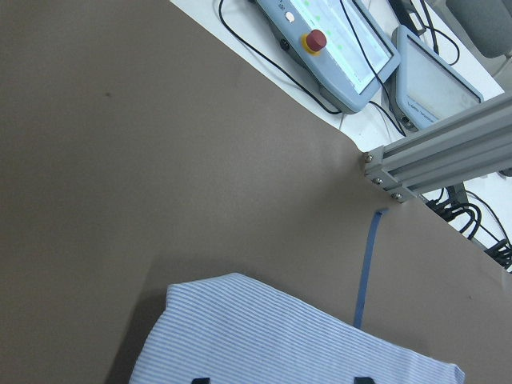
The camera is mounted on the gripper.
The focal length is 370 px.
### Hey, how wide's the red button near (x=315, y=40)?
About 0.028 meters, judging by the image.

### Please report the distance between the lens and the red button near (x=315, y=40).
Somewhere near 0.522 meters.

